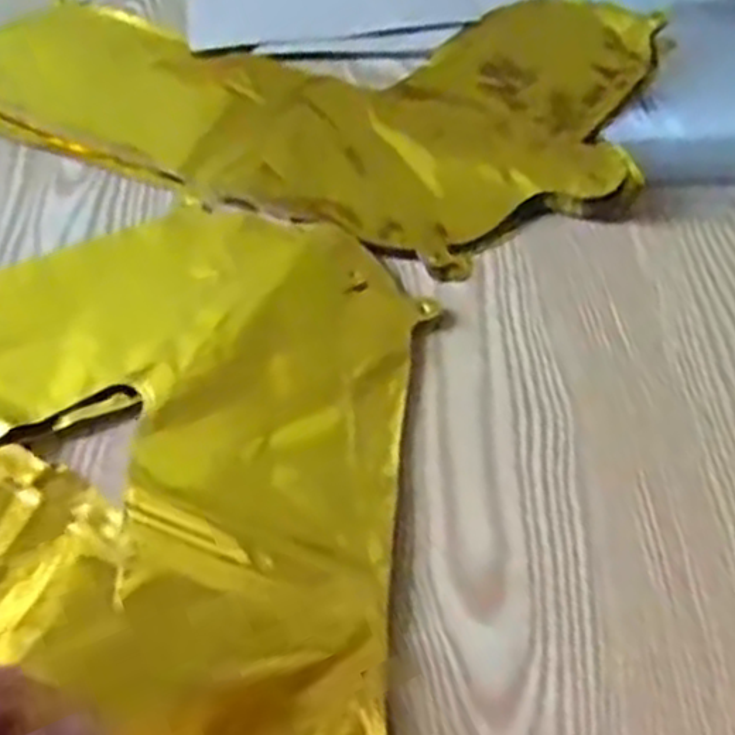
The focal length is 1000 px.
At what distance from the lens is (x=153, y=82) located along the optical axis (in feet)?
2.051

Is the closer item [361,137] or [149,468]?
[149,468]

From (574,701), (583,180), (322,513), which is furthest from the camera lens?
(583,180)

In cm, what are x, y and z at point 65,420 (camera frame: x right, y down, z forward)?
(-13.5, 2.4, 44.5)

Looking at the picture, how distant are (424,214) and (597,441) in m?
0.166

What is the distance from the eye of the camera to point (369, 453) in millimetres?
444

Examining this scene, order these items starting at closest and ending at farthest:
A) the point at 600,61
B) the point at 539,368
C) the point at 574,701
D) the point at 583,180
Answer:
the point at 574,701, the point at 539,368, the point at 583,180, the point at 600,61

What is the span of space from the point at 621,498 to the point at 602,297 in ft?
0.397

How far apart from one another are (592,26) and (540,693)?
1.438ft

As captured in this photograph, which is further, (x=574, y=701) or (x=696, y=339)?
(x=696, y=339)

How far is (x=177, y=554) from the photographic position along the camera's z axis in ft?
1.315

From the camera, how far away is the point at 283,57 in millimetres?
651

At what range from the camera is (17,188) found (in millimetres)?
562

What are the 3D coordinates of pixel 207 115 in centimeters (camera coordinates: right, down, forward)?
(-9.9, -15.6, 60.8)

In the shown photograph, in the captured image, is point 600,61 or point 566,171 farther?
point 600,61

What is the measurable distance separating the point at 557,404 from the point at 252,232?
7.19 inches

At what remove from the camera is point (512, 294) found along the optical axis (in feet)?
1.688

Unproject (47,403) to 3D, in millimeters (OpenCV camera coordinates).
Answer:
(-144, 16, 448)

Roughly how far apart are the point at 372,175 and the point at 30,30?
0.876 feet

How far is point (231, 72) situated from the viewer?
0.636 meters

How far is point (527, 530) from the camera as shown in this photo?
426mm

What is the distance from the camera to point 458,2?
669mm

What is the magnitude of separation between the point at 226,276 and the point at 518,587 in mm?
210
